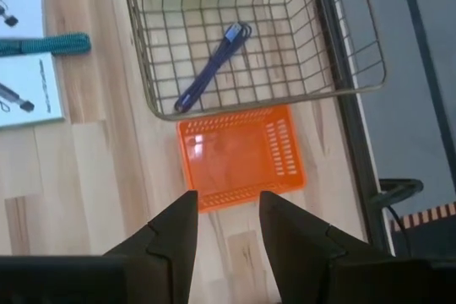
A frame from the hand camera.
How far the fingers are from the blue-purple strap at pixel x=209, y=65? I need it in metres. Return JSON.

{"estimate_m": 0.322}

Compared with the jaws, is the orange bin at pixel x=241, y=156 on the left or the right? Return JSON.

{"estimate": "right"}

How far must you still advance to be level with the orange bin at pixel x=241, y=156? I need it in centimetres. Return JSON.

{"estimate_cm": 27.5}

